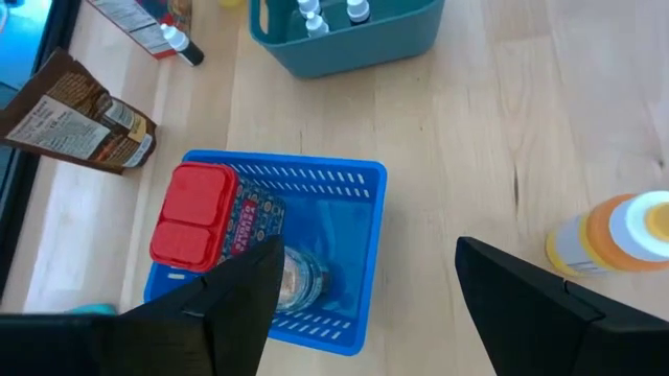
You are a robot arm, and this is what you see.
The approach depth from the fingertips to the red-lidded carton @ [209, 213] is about 8.7 cm.
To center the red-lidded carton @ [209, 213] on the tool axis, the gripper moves 8.6 cm left and 2.5 cm down.
